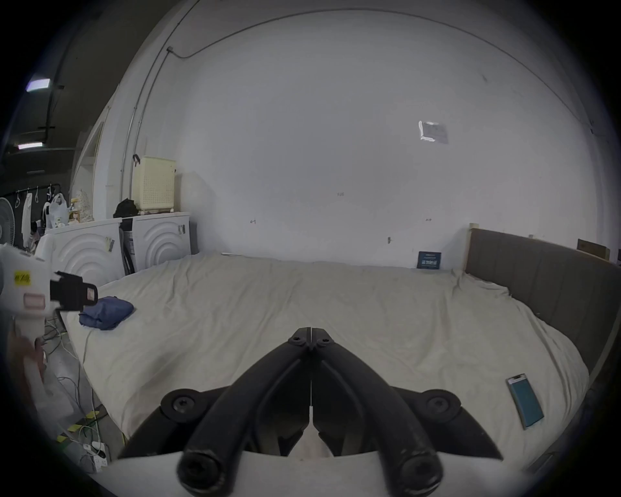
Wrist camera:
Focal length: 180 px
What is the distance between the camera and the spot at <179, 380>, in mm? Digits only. 250
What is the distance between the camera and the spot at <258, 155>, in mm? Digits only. 1240
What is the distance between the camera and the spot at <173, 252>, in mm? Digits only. 1190
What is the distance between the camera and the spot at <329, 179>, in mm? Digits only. 1159
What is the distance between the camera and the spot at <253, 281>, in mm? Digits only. 801
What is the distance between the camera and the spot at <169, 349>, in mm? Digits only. 325
